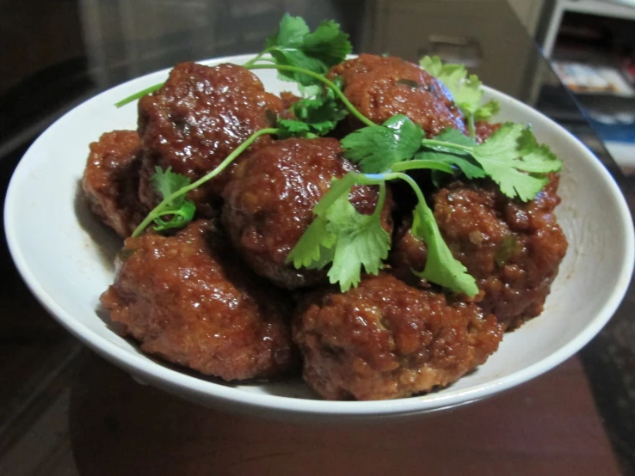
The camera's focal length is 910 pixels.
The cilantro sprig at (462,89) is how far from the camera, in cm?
about 37.2 centimetres
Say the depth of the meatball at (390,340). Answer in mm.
about 262 millimetres
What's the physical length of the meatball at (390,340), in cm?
about 5.9 centimetres
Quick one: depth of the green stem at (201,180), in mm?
about 288 millimetres
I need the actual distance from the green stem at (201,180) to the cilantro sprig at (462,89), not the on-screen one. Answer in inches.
about 5.3 inches
